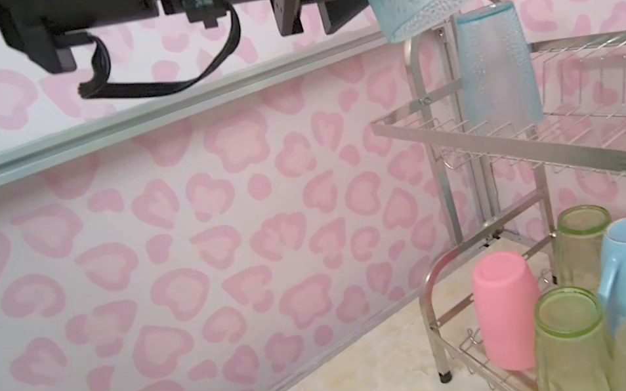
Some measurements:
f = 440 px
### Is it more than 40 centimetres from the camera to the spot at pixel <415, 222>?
yep

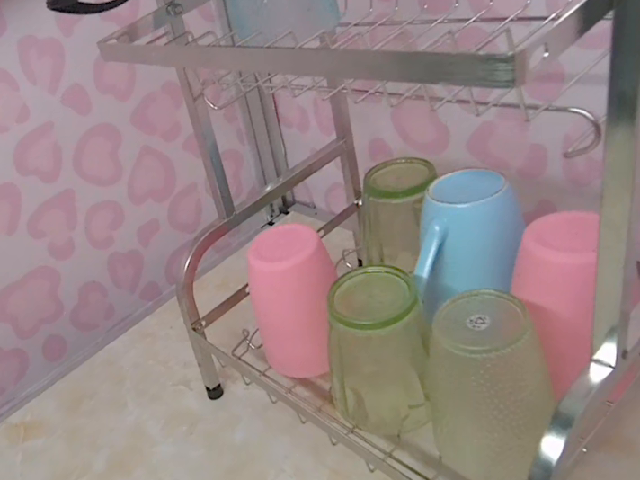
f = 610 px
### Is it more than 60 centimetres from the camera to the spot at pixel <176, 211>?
yep

